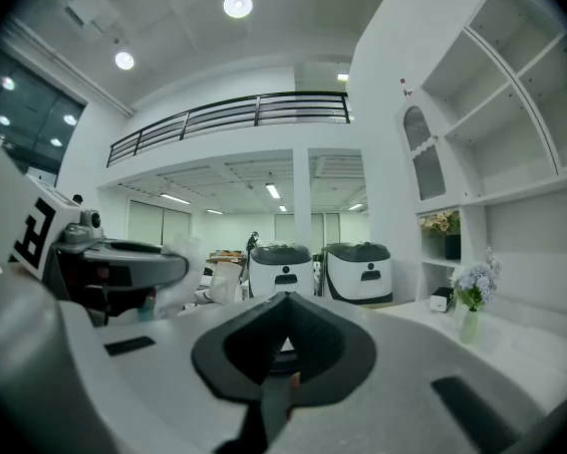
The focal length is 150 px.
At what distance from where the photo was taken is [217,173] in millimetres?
3298

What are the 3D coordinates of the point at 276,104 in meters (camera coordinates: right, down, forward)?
(-0.139, -2.187, 2.236)

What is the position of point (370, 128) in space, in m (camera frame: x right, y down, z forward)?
(1.076, -1.208, 1.476)

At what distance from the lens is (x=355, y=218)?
652.6cm

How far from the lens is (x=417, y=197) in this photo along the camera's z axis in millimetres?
644

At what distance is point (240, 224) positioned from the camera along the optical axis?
22.235ft

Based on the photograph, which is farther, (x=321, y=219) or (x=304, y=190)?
(x=321, y=219)

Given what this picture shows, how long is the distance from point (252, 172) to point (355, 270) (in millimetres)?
3085

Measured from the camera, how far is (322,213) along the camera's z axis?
22.108ft

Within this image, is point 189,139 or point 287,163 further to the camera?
point 287,163

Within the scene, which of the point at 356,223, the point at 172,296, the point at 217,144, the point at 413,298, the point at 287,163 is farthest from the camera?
the point at 356,223

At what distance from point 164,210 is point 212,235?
98.80 inches

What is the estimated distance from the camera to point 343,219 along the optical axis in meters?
6.582

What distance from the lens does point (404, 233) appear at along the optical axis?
109.7cm

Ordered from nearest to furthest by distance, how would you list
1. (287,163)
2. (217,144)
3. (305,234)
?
(305,234) < (217,144) < (287,163)

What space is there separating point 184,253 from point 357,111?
8.719 feet

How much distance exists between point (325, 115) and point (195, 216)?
717.8 centimetres

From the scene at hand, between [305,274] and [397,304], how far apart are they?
0.688 m

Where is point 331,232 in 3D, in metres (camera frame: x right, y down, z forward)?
(2.217, 0.266, 6.757)

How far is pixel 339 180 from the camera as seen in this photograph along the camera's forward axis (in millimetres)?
3702

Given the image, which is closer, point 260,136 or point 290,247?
point 290,247

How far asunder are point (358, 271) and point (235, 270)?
1071 mm

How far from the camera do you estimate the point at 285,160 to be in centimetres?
281.8
